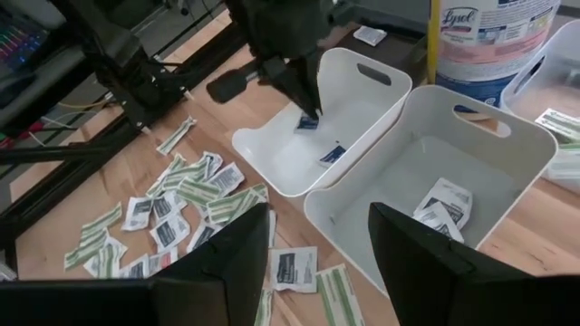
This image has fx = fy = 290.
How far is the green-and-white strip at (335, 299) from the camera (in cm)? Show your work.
Real size ≈ 3.4 cm
Opposite edges: (323, 304), (354, 294)
Apparent size = √((354 − 323)² + (304 − 294)²) = 33 px
Depth = focal length × real size / apparent size = 290 × 3.4 / 33 = 29.9 cm
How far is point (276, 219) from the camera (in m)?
0.377
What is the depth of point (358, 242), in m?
0.323
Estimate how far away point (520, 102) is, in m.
0.342
